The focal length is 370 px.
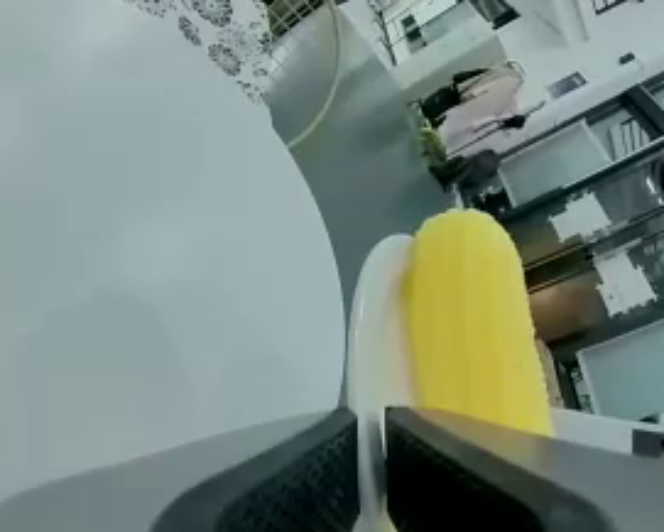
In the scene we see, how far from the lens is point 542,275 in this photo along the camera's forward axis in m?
3.29

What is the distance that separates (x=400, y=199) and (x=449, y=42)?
3.16 m

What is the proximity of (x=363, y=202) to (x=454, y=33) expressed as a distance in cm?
385.8

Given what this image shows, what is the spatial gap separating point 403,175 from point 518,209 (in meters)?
1.55

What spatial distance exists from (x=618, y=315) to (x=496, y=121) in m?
2.36

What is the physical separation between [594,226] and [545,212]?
21.62 inches

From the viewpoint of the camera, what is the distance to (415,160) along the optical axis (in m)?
3.51

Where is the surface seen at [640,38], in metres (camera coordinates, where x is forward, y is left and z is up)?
(3.058, -3.663, 2.670)

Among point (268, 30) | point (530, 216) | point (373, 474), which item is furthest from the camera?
point (530, 216)

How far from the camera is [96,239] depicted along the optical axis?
0.775ft

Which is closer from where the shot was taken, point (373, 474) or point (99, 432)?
point (373, 474)

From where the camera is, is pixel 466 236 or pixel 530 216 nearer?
pixel 466 236

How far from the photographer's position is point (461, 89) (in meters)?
3.88

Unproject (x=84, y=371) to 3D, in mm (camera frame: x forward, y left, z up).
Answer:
(199, 146, -64)

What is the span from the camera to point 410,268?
0.481ft

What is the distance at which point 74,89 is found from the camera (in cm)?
24.9

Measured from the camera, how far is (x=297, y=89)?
203.5 centimetres

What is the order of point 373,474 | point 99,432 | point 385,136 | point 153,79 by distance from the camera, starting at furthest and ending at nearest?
point 385,136 > point 153,79 > point 99,432 > point 373,474

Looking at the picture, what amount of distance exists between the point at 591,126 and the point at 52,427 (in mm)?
4900

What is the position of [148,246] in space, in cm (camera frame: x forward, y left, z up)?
(26.9, 13.9, 1.3)

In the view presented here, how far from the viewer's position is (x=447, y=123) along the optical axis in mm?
3911

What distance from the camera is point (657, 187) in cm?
276.9

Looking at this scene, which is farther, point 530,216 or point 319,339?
point 530,216
